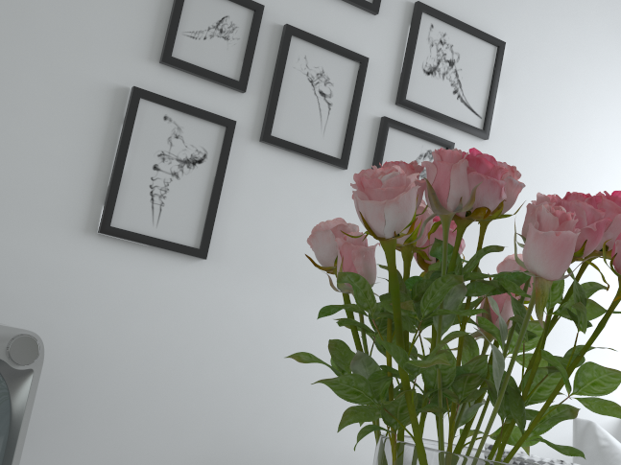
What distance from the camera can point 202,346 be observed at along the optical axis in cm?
179

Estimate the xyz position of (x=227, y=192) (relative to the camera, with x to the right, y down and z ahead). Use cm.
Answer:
(-18, -9, 184)

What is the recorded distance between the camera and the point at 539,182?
2.29 metres

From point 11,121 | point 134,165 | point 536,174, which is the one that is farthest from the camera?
point 536,174

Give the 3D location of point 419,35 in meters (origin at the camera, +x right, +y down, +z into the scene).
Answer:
(0.27, -0.48, 2.10)

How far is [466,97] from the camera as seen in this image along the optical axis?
2166 mm

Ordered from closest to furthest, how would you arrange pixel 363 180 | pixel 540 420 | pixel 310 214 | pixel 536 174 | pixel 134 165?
pixel 363 180, pixel 540 420, pixel 134 165, pixel 310 214, pixel 536 174

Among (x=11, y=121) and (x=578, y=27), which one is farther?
(x=578, y=27)

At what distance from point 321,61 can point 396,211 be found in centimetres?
135

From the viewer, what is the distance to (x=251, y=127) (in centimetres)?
187

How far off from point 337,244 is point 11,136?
978 mm

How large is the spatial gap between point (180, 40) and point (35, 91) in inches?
12.6

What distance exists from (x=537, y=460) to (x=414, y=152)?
77cm

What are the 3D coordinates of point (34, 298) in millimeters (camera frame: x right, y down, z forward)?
(-527, 127, 1628)

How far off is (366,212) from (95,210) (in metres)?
1.13

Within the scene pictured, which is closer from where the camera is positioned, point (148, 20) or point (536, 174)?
point (148, 20)

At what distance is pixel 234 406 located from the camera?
1.82 meters

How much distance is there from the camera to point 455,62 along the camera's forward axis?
2151 mm

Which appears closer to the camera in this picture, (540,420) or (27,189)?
(540,420)

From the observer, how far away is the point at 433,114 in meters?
2.10

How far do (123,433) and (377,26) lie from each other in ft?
3.62

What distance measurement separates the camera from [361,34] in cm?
203

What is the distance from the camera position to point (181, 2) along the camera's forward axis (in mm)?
1788
